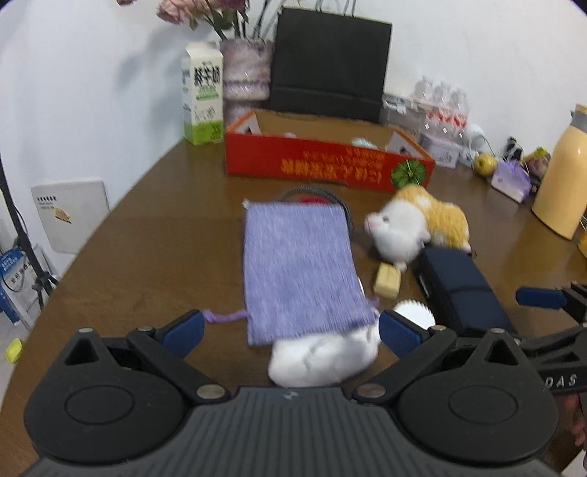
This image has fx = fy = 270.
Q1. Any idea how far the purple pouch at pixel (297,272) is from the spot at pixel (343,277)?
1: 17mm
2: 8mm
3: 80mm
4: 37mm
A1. 4

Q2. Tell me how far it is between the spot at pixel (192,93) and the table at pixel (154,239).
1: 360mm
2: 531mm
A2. 1

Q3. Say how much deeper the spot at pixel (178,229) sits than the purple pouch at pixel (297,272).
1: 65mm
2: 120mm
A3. 1

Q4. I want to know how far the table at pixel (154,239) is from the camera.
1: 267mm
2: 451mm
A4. 1

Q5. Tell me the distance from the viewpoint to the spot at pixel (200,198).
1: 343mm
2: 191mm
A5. 1

